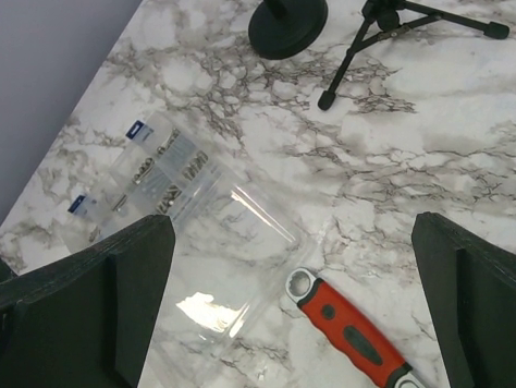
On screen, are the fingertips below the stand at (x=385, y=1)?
yes
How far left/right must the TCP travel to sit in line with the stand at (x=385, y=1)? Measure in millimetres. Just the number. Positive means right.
+82
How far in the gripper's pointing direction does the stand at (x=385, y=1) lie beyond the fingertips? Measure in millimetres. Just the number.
305
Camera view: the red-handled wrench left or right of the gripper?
right
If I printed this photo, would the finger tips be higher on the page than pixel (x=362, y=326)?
yes
